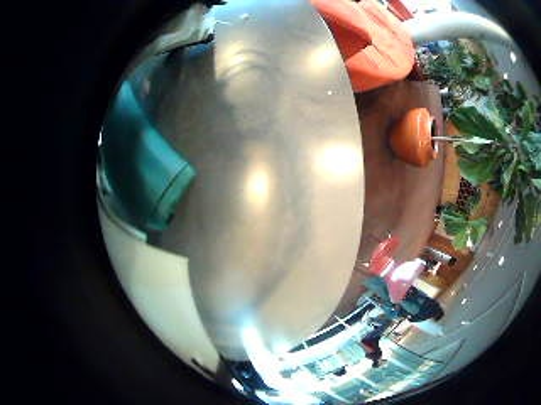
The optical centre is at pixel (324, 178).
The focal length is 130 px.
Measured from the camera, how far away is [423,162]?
1123 mm

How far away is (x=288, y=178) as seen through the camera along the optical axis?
75 millimetres

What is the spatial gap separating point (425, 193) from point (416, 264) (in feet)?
7.884

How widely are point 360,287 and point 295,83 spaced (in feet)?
9.172

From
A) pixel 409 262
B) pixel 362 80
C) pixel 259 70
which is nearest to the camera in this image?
pixel 259 70

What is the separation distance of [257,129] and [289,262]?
0.095 metres

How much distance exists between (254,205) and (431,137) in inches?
67.00

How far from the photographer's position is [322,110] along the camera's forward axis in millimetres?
79

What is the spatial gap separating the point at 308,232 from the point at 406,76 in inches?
106.72

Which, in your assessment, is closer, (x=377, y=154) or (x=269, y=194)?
(x=269, y=194)

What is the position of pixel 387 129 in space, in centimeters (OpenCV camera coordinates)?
(75.3, -59.1, 136.0)

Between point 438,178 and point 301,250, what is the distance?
531.1 centimetres

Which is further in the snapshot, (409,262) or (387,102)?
(387,102)

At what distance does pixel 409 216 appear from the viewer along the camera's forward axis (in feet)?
7.582

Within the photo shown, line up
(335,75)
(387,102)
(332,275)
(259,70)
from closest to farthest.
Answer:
1. (259,70)
2. (335,75)
3. (332,275)
4. (387,102)

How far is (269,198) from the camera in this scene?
7.0 centimetres

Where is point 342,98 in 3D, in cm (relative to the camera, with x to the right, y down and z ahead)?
(1.3, -6.0, 8.5)

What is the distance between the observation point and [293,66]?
2.43 inches

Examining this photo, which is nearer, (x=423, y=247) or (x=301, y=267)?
(x=301, y=267)

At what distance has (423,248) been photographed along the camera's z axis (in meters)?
4.657

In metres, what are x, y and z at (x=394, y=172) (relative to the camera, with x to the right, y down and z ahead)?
(0.951, -0.075, 1.592)

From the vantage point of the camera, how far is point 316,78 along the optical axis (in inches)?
2.82

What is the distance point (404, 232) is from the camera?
233.2cm
